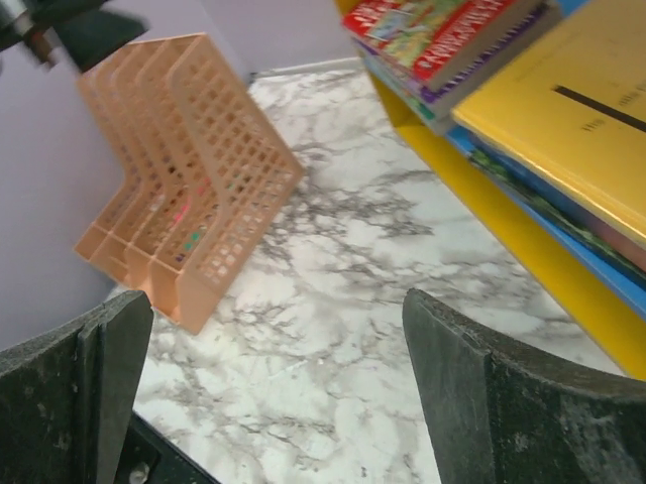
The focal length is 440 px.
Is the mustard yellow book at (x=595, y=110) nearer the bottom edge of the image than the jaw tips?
no

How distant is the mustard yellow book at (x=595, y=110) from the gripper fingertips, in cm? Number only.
28.1

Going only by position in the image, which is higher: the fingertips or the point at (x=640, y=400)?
the fingertips

